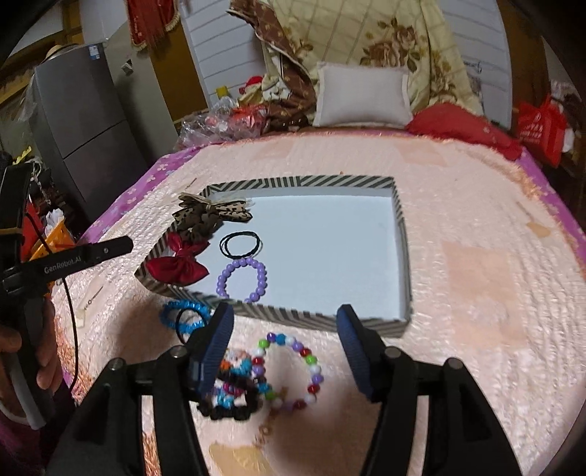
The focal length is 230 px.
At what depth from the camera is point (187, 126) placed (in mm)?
804

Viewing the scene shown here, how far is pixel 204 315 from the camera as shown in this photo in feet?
0.75

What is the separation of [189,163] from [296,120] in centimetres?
47.7

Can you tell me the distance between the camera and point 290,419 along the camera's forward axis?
5.63 inches

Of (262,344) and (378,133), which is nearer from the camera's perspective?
(262,344)

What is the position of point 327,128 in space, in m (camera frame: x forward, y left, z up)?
(0.790, -0.180, 0.486)

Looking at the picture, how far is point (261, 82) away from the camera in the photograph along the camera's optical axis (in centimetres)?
89.0

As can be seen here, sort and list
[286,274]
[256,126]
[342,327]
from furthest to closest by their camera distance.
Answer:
[256,126] > [286,274] > [342,327]

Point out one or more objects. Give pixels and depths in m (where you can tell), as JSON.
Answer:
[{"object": "red bow", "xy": [178, 263], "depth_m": 0.281}, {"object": "purple bead bracelet", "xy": [241, 279]}, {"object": "leopard-print bow", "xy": [205, 216], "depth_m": 0.344}, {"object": "grey fridge", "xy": [88, 127]}, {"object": "shallow striped-rim box", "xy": [304, 180], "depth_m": 0.341}, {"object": "black hair tie", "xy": [240, 244]}]

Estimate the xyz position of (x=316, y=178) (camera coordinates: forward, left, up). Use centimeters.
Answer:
(33.1, -5.2, 11.1)

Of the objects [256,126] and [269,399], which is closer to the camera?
[269,399]

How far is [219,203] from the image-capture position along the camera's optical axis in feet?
1.16

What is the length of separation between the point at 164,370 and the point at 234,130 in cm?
98.6

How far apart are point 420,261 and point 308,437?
0.697ft

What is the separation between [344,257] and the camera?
0.825 feet

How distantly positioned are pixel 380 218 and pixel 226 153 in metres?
0.56

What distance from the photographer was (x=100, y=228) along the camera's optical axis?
0.55 meters

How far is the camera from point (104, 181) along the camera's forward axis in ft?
3.29
